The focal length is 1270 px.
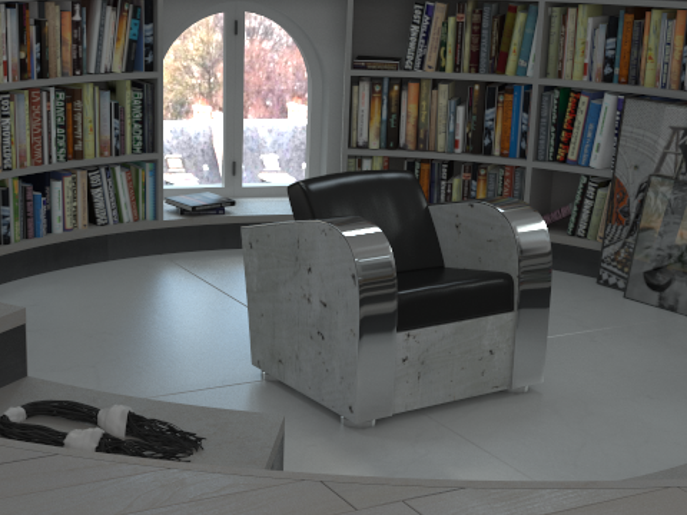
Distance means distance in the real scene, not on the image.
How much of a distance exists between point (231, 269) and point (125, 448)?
3.48 metres

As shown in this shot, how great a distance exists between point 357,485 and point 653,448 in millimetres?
2250

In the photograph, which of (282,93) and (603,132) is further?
(282,93)

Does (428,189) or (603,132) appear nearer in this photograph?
(603,132)

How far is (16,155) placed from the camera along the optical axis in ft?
18.5

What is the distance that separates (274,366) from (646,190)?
211 cm

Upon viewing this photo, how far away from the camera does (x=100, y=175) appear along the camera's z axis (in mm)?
6009

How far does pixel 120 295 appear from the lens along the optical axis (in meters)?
5.53

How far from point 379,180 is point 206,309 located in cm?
111

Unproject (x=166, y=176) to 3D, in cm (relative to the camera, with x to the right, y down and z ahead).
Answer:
(-455, -209, 3249)

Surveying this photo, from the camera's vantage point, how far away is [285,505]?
2.00 m

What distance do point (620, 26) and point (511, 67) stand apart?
1.77ft

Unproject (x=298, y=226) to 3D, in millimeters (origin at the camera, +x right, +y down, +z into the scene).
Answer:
(-152, -102, 4246)

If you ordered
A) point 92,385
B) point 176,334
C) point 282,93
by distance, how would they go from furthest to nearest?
1. point 282,93
2. point 176,334
3. point 92,385

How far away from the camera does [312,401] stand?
4.38m

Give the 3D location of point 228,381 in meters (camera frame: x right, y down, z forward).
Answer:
(-0.41, 0.44, 4.53)

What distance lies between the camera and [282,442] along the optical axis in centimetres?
284

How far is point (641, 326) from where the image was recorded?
5383mm

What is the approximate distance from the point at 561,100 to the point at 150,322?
228 centimetres

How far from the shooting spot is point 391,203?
4673 millimetres

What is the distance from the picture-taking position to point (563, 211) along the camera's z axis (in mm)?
6195

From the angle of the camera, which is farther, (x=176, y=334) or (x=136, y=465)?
(x=176, y=334)

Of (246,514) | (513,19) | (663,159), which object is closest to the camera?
(246,514)
